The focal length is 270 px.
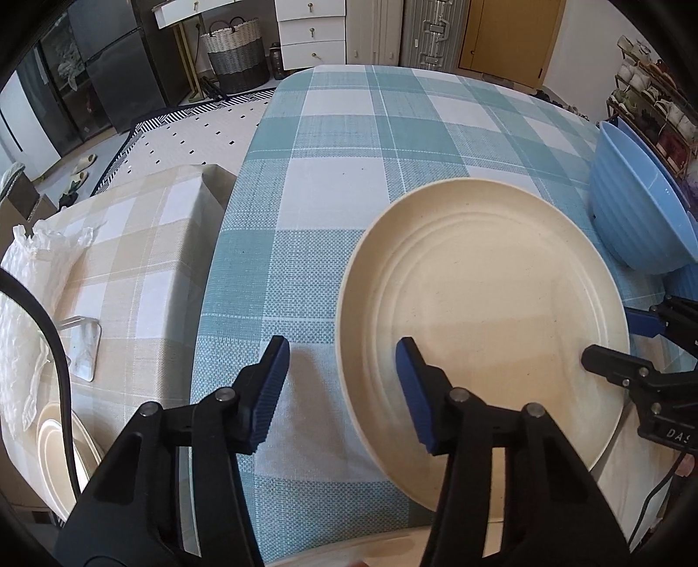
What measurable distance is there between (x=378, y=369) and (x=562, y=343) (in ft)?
0.49

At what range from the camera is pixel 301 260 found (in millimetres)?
192

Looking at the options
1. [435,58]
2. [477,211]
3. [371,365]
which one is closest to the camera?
[371,365]

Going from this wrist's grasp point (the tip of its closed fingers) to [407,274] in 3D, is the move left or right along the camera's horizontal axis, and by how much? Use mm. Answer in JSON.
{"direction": "right", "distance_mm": 42}

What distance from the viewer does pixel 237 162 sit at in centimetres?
109.7

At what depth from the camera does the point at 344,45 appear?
51.64 inches

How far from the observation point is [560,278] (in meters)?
0.17

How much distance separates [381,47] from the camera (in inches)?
51.79

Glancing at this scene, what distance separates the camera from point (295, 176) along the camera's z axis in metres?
0.23

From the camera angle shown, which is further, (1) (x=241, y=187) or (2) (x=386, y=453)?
(1) (x=241, y=187)

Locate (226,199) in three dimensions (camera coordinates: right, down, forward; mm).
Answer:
(-213, -137, 448)

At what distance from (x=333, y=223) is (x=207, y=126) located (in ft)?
5.26

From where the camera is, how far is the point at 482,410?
0.07 m

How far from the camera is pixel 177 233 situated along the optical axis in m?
0.34

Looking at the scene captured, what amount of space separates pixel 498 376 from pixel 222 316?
7.45 inches

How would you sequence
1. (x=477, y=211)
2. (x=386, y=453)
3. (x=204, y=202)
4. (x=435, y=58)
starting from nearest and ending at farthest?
(x=386, y=453), (x=477, y=211), (x=204, y=202), (x=435, y=58)

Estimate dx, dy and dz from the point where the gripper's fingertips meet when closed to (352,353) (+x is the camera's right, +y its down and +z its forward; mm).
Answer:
(6, 7, 4)

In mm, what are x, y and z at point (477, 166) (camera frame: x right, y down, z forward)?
(146, -115, 247)

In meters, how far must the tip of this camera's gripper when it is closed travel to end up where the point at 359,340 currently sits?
0.01

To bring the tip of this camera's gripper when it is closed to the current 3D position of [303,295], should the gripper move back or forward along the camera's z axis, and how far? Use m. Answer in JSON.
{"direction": "forward", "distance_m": 0.048}

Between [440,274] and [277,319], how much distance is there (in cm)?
11.1

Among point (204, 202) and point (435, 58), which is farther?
point (435, 58)

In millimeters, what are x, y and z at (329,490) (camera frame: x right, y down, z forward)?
(-8, 127, 119)

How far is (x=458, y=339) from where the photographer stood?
0.502 feet

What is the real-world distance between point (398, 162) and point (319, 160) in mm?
78

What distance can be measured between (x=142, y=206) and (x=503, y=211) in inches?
20.74
